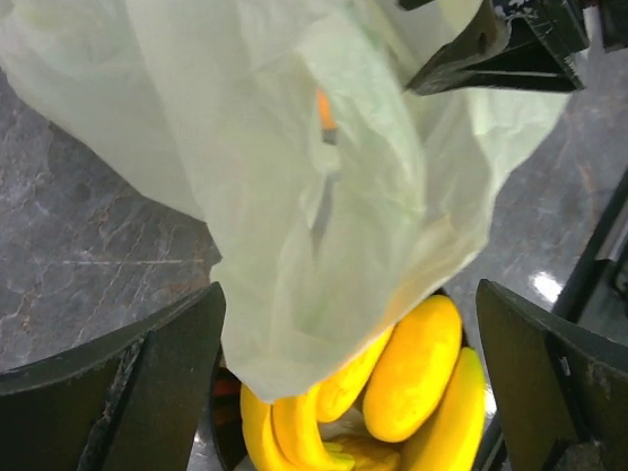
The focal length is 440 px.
**Question:** After mirroring the image left-to-right, is the plastic bag seen at (185, 71) on the left or right side?
**Answer:** Right.

**Question:** To keep the yellow fruit seen at (411, 372) in view, which half of the photo should you cover, the right or left?
**Answer:** Left.

**Question:** To spot the plastic bag seen at (185, 71) near the end of an edge-to-edge sweep of the photo, should the sweep begin at the right or left edge?
**Answer:** Right.

